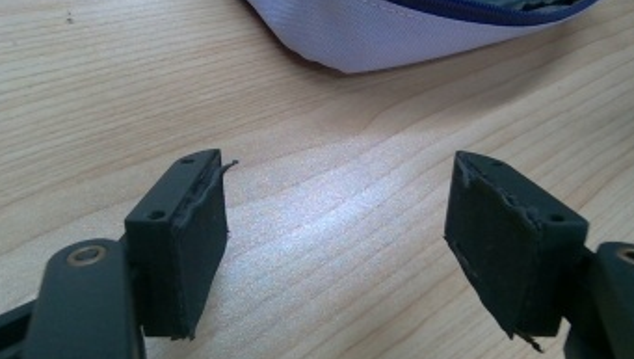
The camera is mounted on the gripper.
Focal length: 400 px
- Which of the spot at pixel [607, 82] and the spot at pixel [225, 324] is at the front, depth-wise?
- Closer: the spot at pixel [225, 324]
- Which of the spot at pixel [517, 233] and the spot at pixel [0, 289] is at the front, depth-wise?
- Closer: the spot at pixel [517, 233]
- how far away is the spot at pixel [240, 300] from the camera in this shot
- Somewhere near 4.4 inches.
